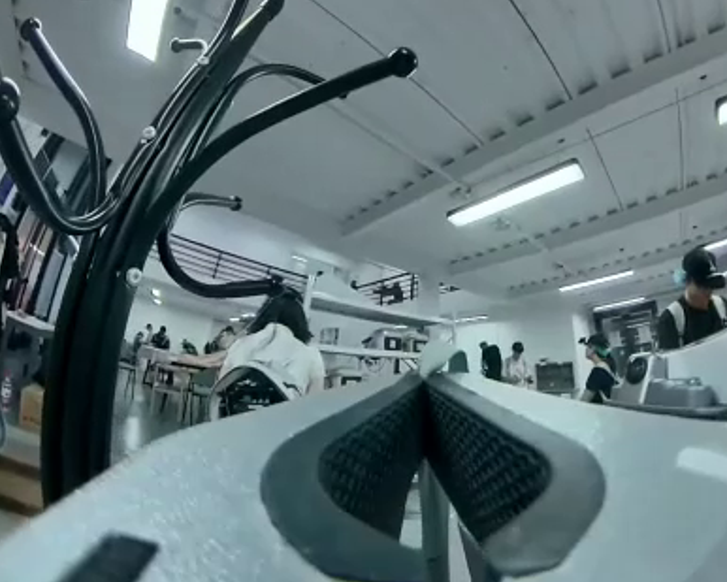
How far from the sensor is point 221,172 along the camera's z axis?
2.633 metres

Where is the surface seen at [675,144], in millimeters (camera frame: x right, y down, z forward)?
(2538, -1112, 1264)

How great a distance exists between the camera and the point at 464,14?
37.44 inches

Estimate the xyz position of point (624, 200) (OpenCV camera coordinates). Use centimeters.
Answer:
(274.7, -86.5, 212.9)

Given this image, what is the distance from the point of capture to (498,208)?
6.608ft

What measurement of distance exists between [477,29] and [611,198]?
236.3 cm

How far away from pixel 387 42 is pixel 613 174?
229.0 centimetres

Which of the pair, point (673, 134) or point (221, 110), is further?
point (673, 134)

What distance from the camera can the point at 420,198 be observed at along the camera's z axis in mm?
2415

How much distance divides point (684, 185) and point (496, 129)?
2.375 meters

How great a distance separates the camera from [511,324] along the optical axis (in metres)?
4.695

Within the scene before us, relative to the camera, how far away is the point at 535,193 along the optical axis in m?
1.749

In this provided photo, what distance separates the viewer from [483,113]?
1.564m

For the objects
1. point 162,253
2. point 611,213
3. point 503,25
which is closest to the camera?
point 162,253

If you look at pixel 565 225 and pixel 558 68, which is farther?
pixel 565 225

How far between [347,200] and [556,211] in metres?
2.314

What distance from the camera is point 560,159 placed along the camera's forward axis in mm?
1793

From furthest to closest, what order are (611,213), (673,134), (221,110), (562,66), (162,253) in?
(611,213)
(673,134)
(562,66)
(221,110)
(162,253)

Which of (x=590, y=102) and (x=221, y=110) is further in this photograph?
(x=590, y=102)

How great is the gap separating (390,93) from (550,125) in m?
1.118

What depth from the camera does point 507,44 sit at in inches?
41.22

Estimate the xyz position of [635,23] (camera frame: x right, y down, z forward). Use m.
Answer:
(1.396, -1.382, 0.641)

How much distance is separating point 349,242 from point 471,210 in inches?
65.82
